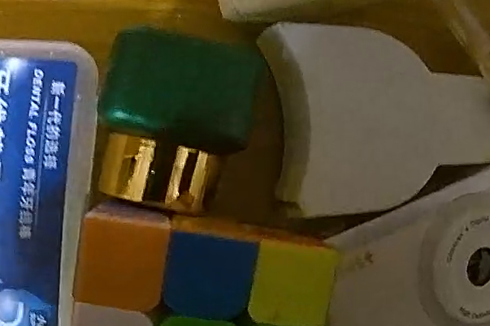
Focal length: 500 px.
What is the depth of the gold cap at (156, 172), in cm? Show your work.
Actual span ≈ 2.7 cm
Edges: (103, 160), (214, 187)
Apparent span = √((214 - 103)² + (187 - 160)²) = 114 px
Depth = focal length × actual span / apparent span = 500 × 2.7 / 114 = 11.8 cm
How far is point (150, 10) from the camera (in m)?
0.139
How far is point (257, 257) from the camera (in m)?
0.103
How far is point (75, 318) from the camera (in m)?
0.103
